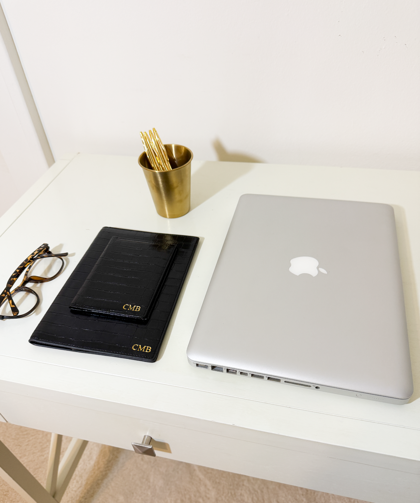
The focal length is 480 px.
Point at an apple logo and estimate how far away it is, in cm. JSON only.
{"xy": [305, 266], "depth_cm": 57.5}
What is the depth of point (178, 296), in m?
0.588
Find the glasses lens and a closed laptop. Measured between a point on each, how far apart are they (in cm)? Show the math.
Glasses lens: pixel (45, 267), depth ≈ 64.2 cm
Closed laptop: pixel (309, 299), depth ≈ 54.1 cm
Offset in the image plane ≈ 33.0 cm
Depth offset = 64.2 - 54.1 = 10.1 cm
Total distance = √(offset in the image plane² + depth offset²) = √(33.0² + 10.1²) = 34.5 cm
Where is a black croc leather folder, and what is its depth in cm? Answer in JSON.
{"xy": [112, 326], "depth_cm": 55.6}
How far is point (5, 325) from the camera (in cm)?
57.8
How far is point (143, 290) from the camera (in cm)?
57.9
